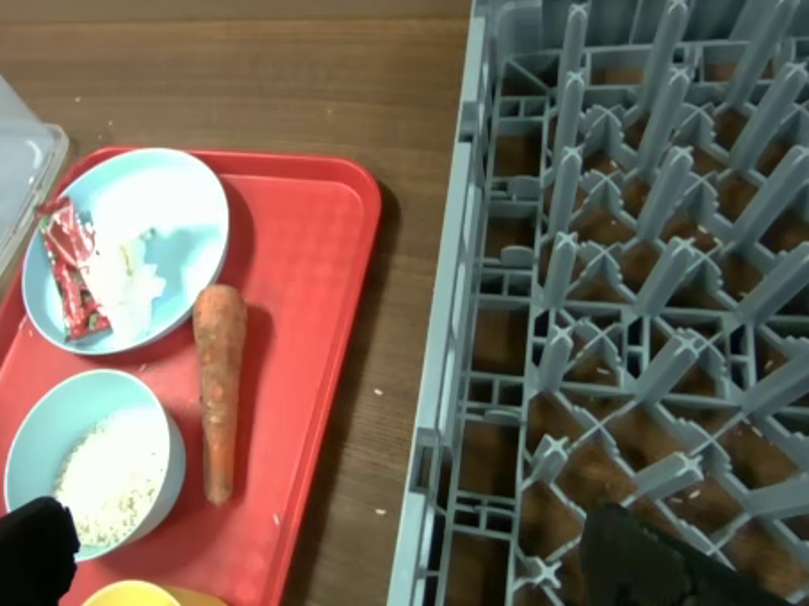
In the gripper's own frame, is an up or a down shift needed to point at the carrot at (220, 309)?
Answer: down
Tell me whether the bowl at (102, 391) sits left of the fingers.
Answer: Yes.
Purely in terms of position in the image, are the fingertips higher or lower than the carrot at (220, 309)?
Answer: Lower.
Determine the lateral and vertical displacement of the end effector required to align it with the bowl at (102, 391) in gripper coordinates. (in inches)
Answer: 6.0 to the left, 5.4 down
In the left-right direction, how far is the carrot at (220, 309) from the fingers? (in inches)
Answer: 2.8 to the left
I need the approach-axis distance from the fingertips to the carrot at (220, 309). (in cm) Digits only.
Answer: 28.5
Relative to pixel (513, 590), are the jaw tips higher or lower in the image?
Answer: Higher.
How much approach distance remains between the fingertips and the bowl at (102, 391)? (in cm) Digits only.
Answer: 26.0
